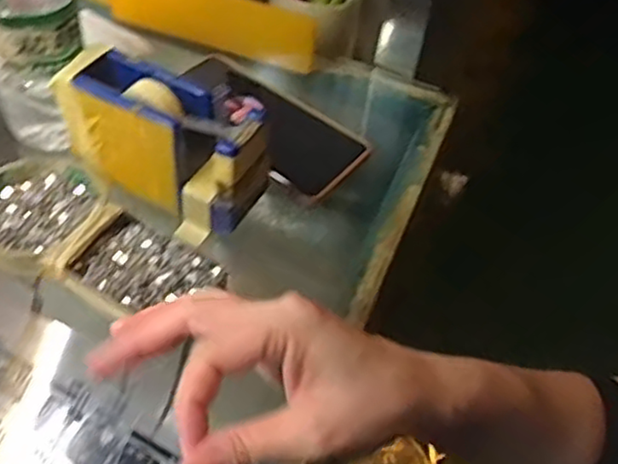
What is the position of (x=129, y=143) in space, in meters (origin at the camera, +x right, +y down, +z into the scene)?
(-0.116, -0.057, 0.442)

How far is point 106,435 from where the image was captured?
14.30 inches

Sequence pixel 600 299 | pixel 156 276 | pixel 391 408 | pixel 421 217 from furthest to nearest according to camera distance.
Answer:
1. pixel 600 299
2. pixel 421 217
3. pixel 156 276
4. pixel 391 408

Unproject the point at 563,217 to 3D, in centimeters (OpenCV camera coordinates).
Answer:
(40.8, -2.2, 109.9)

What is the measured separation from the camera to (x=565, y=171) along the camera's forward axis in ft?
3.42

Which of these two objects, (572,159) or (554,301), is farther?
(554,301)

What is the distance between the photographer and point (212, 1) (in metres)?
0.58

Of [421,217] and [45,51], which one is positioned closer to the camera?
[45,51]

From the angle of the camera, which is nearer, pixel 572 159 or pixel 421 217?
pixel 421 217

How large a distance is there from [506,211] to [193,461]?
96.8 centimetres

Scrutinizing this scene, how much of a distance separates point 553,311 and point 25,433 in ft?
3.34

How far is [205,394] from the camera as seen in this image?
0.28 m

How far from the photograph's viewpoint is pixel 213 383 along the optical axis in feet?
0.91

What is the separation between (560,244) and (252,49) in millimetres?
731

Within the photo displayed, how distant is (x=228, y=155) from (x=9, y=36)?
0.513 ft

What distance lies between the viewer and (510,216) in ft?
3.77

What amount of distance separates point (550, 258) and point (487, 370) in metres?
0.88

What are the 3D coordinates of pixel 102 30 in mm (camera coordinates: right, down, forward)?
(-172, -168, 572)

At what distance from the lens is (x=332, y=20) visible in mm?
602

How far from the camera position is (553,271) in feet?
3.81

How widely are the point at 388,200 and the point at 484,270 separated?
29.30 inches

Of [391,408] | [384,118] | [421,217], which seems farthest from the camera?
[384,118]

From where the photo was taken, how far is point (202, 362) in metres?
0.28
